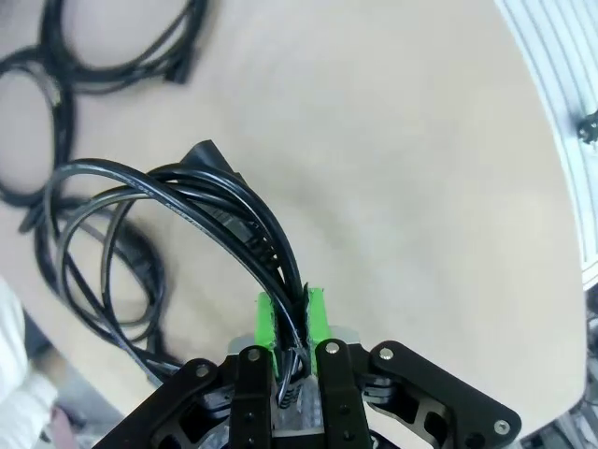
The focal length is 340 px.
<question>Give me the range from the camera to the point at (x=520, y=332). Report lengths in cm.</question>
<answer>29.3</answer>
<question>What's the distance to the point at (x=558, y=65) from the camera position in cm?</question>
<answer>31.8</answer>
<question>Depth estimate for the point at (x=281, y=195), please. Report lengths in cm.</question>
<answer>25.5</answer>
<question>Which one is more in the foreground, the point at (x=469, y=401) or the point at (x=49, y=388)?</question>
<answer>point at (x=469, y=401)</answer>
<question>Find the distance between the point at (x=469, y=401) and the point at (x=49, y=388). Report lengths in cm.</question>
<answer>63.6</answer>
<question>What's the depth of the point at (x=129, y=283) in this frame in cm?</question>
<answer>29.7</answer>
